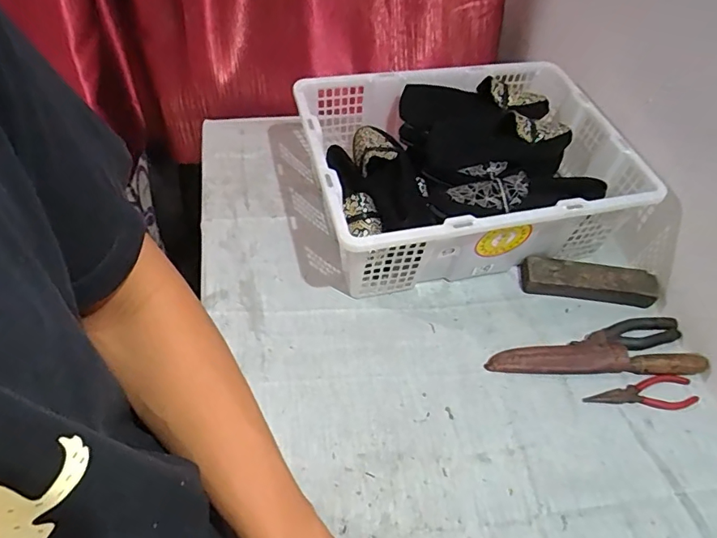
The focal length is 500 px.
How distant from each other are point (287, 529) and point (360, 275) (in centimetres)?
40.5

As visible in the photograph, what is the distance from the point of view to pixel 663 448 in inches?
24.70

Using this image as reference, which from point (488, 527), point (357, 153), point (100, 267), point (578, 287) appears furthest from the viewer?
point (357, 153)

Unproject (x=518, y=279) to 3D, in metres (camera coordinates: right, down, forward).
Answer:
(0.252, 0.017, 0.786)

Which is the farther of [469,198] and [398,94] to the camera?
[398,94]

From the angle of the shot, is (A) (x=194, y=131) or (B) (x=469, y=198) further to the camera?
(A) (x=194, y=131)

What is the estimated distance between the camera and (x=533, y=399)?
0.662 meters

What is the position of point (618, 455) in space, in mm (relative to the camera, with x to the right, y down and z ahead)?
(324, 233, 622)

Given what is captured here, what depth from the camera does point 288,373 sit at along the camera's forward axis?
661 mm

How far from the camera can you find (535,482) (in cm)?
59.5

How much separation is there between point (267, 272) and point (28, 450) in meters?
0.571

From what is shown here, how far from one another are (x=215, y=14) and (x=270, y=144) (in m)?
0.268

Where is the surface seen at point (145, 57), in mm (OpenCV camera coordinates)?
(-421, -419, 987)

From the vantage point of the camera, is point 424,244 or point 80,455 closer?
point 80,455

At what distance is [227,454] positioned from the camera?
0.344 meters

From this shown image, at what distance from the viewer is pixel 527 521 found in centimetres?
57.1

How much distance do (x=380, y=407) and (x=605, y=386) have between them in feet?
1.009

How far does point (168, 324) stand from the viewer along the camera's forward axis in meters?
0.343

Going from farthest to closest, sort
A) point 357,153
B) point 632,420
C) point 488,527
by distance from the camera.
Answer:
point 357,153 → point 632,420 → point 488,527

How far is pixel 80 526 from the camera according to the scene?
22.6 cm

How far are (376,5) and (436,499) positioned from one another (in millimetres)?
877

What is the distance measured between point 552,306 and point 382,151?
1.159 ft

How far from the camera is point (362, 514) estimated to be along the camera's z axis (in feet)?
1.858
